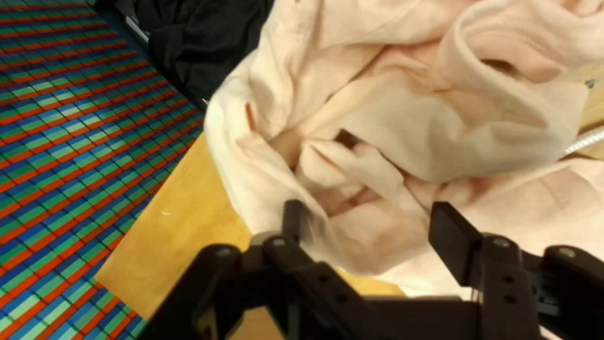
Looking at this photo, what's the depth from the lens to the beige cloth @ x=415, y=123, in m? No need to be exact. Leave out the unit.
0.16
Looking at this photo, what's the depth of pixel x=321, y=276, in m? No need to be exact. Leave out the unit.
0.10
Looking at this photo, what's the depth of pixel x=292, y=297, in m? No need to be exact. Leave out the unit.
0.10
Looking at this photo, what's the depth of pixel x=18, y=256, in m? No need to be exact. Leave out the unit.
0.58
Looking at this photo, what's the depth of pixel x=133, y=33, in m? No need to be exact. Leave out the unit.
1.12
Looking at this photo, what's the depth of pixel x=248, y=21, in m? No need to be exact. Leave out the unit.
1.03
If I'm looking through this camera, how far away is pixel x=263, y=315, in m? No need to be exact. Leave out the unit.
0.30
